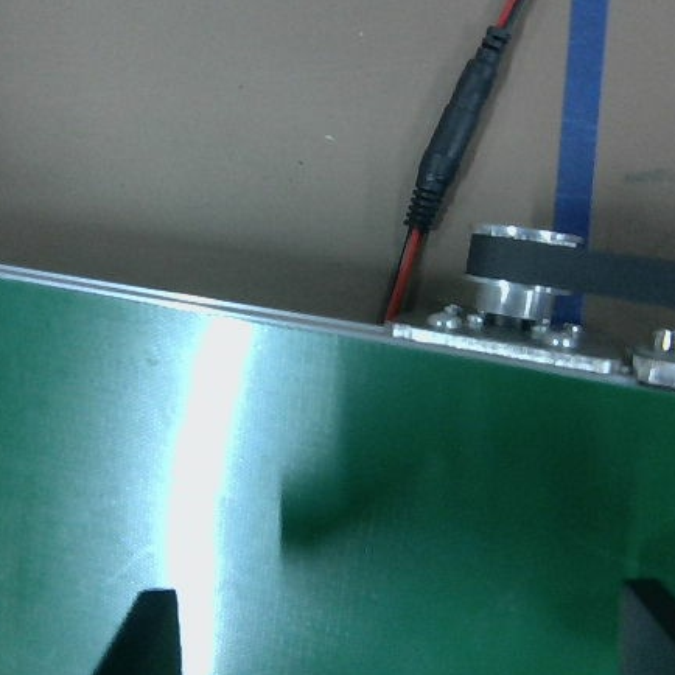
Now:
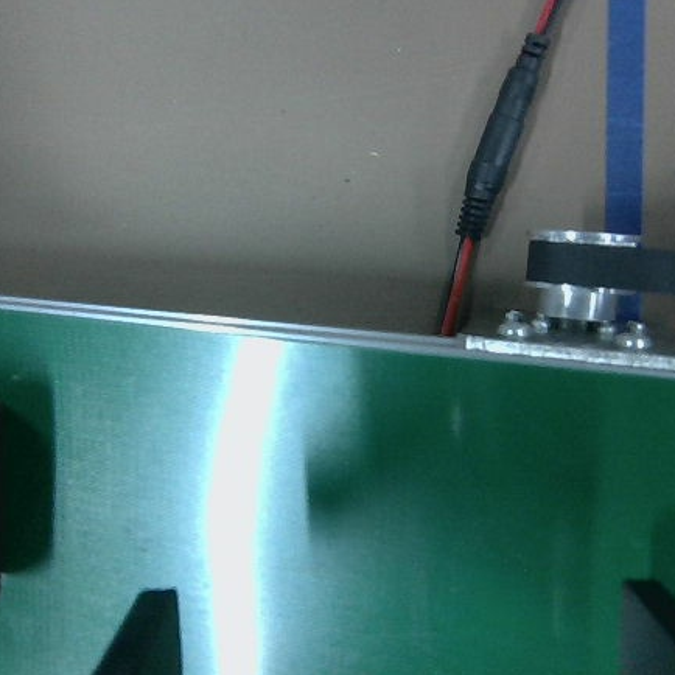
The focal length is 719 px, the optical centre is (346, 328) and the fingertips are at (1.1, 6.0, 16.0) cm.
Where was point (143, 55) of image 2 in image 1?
[102, 19]
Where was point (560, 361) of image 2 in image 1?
[484, 355]
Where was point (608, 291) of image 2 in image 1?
[545, 290]
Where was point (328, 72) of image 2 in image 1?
[289, 51]
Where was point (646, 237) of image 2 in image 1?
[592, 239]
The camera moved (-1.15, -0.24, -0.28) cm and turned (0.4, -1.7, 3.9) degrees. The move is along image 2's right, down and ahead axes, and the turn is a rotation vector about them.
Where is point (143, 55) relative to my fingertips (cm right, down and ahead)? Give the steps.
In image 1: (102, 19)
Lens distortion: small
Corrected for the turn = (102, 19) rotated by (-0.4, 1.7, -3.9) degrees = (106, 44)
Parallax in x = 106 - 143 = -37 px
Pixels from centre = 106 - 346 = -240 px
Depth = (focal length × move right - pixels from centre × move ahead) / parallax = (719 × (-1.15) - (-240) × (-0.28)) / (-37) = (-826.85 - 67.2) / (-37) = -894.05 / (-37) = 24.2 cm
Right of the camera = (x - centre x) × depth / focal length = (143 - 346) × 24.2 / 719 = -6.8 cm
Down from the camera = (y - centre y) × depth / focal length = (55 - 328) × 24.2 / 719 = -9.2 cm
From the fingertips = (right, down, depth) - fingertips = (-6.8, -9.2, 24.2) - (1.1, 6.0, 16.0) = (-7.9, -15.2, 8.2) cm
Is that point where the fingertips would close? no
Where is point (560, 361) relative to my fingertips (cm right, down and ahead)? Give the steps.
In image 1: (484, 355)
Lens distortion: small
Corrected for the turn = (484, 355) rotated by (-0.4, 1.7, -3.9) degrees = (508, 350)
Parallax in x = 508 - 560 = -52 px
Pixels from centre = 508 - 346 = 162 px
Depth = (focal length × move right - pixels from centre × move ahead) / parallax = (719 × (-1.15) - 162 × (-0.28)) / (-52) = (-826.85 - (-45.36)) / (-52) = -781.49 / (-52) = 15.0 cm
Right of the camera = (x - centre x) × depth / focal length = (560 - 346) × 15.0 / 719 = 4.5 cm
Down from the camera = (y - centre y) × depth / focal length = (361 - 328) × 15.0 / 719 = 0.7 cm
From the fingertips = (right, down, depth) - fingertips = (4.5, 0.7, 15.0) - (1.1, 6.0, 16.0) = (3.4, -5.3, -1.0) cm
Is that point where the fingertips would close? no
